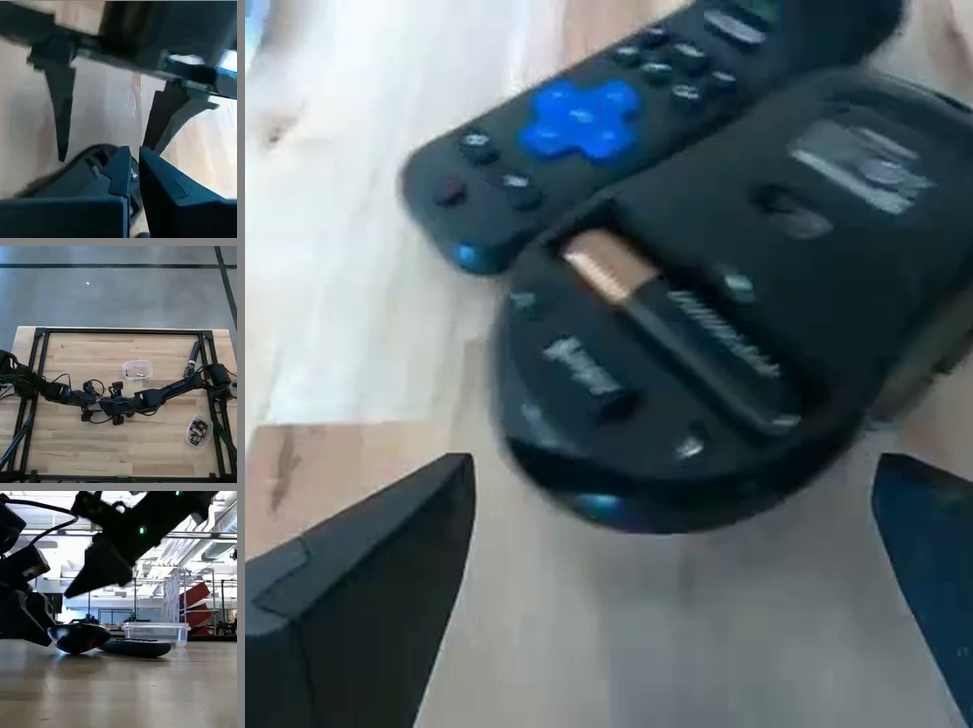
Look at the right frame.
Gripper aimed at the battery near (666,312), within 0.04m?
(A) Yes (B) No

A

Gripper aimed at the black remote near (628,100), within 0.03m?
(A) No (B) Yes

A

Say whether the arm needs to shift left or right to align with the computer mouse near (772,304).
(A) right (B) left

A

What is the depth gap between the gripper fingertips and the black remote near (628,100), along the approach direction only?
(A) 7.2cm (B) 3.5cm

A

